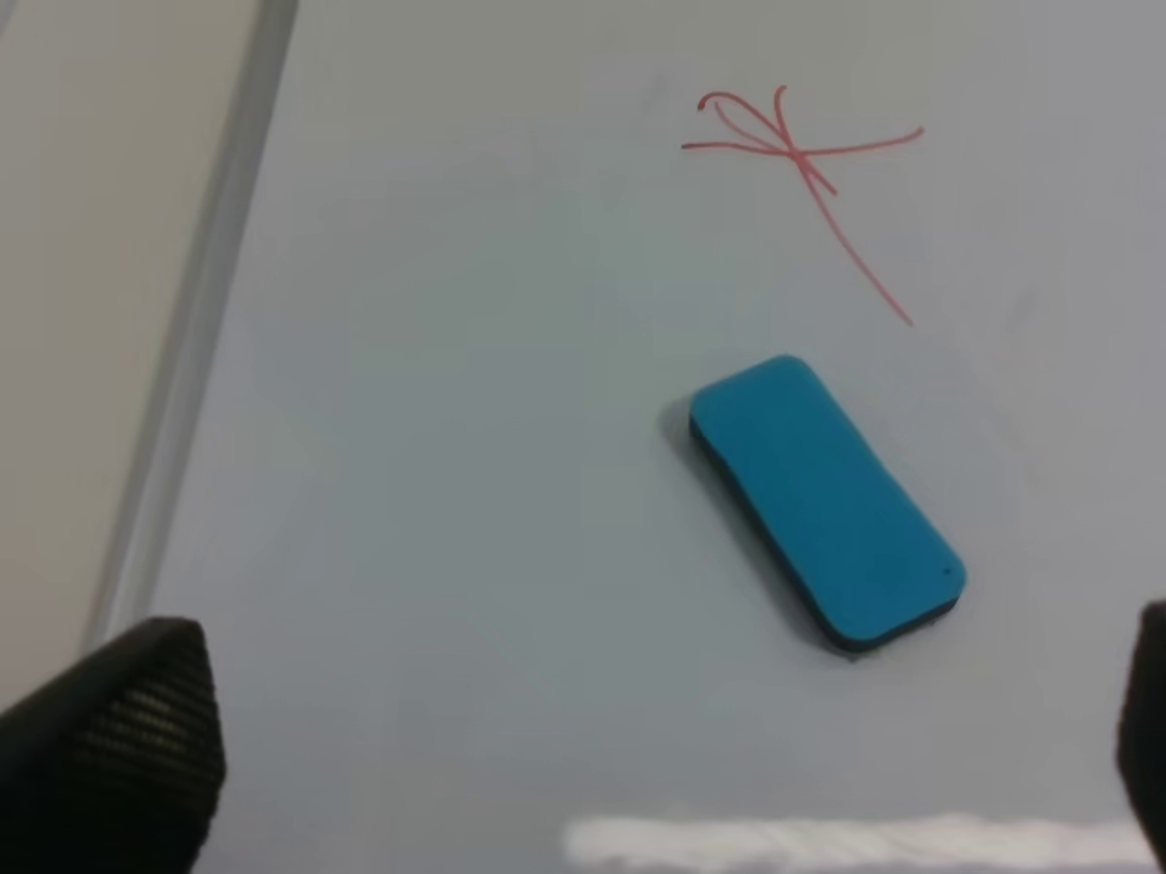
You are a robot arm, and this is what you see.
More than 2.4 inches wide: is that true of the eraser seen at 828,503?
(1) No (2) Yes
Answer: 1
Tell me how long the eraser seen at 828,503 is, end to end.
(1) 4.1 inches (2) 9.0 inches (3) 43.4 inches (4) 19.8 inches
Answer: 1
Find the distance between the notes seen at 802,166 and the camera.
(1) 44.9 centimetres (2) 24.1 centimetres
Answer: 1
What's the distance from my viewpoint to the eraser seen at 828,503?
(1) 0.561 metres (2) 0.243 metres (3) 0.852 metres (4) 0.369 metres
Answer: 4
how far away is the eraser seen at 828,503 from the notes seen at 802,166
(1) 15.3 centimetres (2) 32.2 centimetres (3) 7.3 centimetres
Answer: 1
